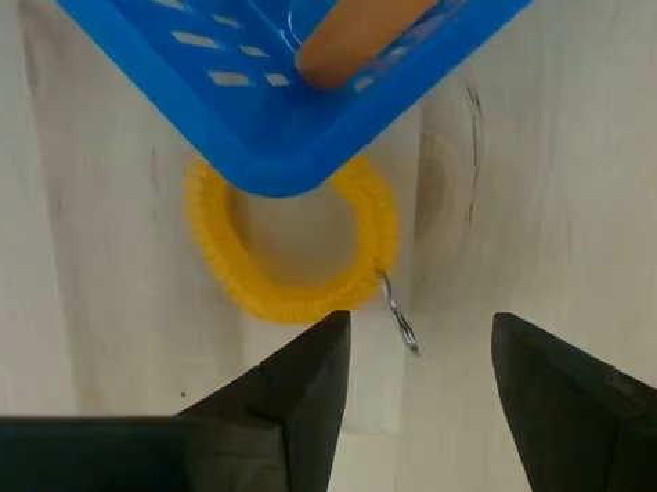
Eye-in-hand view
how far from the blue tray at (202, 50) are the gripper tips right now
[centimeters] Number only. 7.5
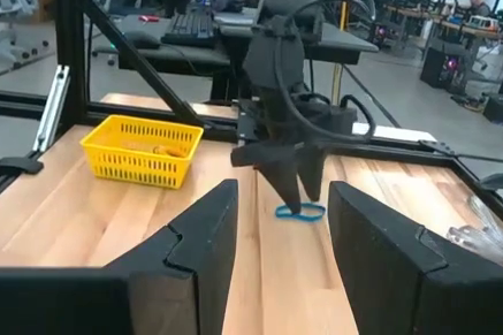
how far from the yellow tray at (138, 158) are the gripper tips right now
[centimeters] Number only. 43.9
